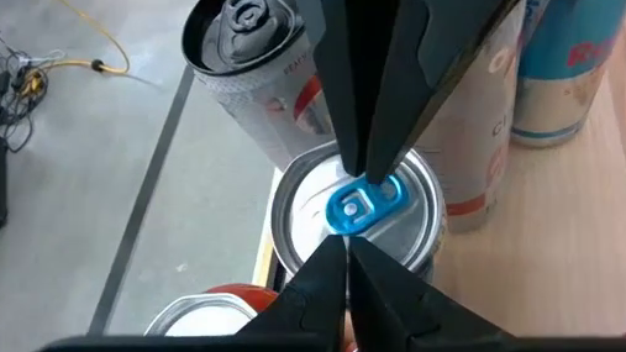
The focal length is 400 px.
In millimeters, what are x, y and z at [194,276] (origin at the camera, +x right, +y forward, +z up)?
(-397, 1325, -335)

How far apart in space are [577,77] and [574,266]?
9.7 cm

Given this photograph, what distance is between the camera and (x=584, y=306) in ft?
0.652

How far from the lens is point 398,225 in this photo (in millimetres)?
113

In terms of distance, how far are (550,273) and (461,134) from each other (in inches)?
4.64

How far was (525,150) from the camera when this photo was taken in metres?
0.242

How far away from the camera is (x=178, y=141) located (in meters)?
1.646

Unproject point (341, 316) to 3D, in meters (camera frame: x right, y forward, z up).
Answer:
(0.005, 0.064, -0.023)

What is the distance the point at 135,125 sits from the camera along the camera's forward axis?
5.908 ft

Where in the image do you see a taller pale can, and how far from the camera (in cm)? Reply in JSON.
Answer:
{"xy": [246, 43], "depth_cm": 13.7}

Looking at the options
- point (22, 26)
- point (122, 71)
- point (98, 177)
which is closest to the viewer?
point (98, 177)

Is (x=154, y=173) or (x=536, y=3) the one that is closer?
(x=536, y=3)

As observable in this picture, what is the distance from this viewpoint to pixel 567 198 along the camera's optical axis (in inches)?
8.81

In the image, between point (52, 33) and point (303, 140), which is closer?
point (303, 140)

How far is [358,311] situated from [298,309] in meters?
0.027

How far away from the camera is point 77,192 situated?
5.693ft

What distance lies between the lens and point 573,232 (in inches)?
8.47

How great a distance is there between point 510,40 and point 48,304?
5.977 feet
